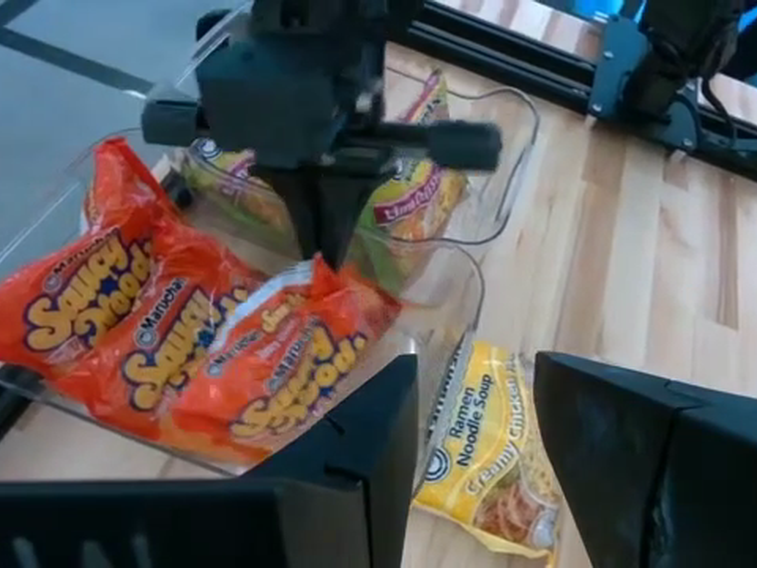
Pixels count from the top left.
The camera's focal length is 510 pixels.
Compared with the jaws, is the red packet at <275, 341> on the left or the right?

left

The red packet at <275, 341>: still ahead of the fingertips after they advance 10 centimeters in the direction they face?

yes

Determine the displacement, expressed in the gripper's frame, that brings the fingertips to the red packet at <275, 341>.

9.4 centimeters left / 6.6 centimeters down / 15.3 centimeters forward

